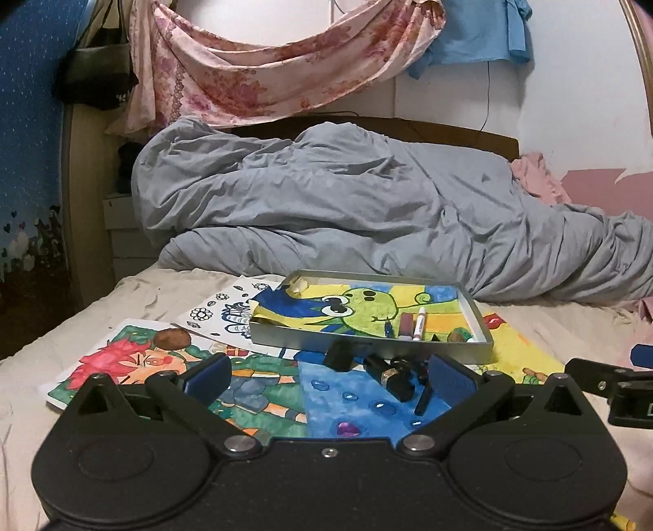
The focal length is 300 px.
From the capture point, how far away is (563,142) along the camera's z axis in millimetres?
982

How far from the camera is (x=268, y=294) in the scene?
512 millimetres

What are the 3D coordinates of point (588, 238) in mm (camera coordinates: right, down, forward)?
(611, -98, 524)

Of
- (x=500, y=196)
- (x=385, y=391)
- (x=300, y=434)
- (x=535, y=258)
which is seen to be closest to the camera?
(x=300, y=434)

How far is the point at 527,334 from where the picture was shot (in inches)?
17.76

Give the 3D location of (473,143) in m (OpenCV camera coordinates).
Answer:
(0.720, -0.682, 1.300)

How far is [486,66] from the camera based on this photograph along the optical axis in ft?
3.901

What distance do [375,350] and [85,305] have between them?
46.14 inches

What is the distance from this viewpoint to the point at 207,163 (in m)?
0.805

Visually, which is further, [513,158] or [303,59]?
[513,158]

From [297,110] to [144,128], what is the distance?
2.185 feet

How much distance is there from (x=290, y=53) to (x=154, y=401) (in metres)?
1.349

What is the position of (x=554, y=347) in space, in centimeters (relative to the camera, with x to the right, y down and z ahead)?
(37.6, 11.3, 40.0)

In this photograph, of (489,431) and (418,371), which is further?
(418,371)

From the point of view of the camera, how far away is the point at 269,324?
42.7 centimetres

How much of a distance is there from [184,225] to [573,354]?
0.934m

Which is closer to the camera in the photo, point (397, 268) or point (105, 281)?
point (397, 268)

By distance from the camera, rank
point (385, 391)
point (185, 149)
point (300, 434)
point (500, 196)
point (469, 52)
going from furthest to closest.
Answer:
point (469, 52)
point (185, 149)
point (500, 196)
point (385, 391)
point (300, 434)

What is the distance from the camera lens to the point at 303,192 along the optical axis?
69.9 cm

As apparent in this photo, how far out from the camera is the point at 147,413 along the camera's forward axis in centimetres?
8.0

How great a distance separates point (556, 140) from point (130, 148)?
6.345 ft

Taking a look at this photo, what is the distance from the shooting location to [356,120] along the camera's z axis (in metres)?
1.315

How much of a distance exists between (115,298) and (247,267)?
324 millimetres
